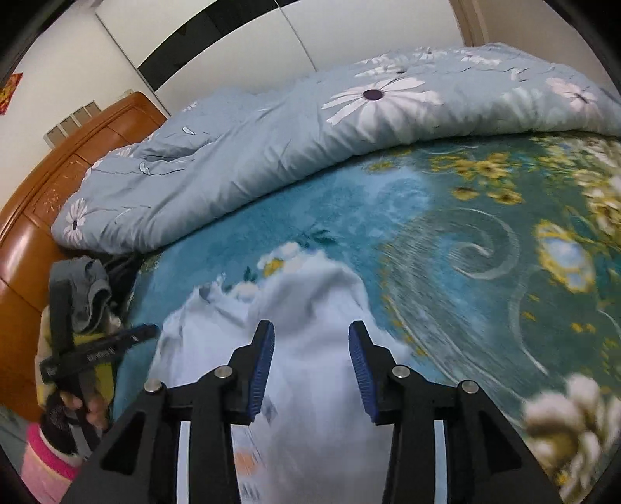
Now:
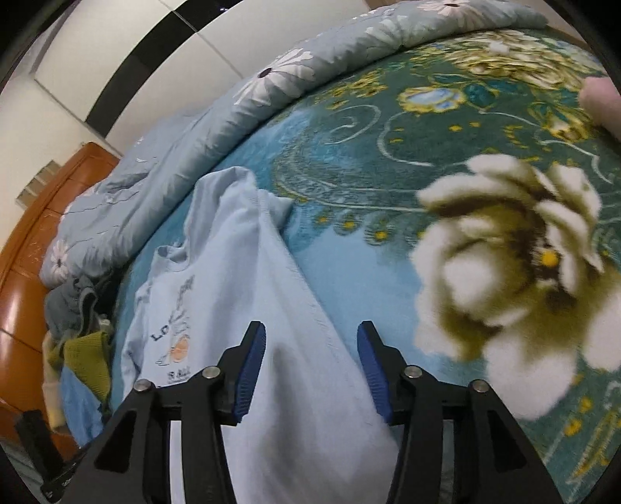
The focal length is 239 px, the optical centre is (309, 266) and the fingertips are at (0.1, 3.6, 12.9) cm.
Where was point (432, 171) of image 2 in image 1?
[546, 382]
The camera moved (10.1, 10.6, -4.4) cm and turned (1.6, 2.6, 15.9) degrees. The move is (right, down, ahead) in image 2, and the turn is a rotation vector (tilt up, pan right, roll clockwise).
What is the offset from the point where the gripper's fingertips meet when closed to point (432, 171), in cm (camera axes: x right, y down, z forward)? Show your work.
Match in image 1: (546, 382)
Lens distortion: too large to triangulate
Depth ≈ 14.4 cm
Right of the camera ≈ 8.7 cm
Down from the camera ≈ -6.8 cm
Offset = (right, down, depth) - fingertips = (8.7, -6.8, 14.4) - (0.1, 3.6, 12.9) = (8.6, -10.4, 1.5) cm
Between the fingers? no
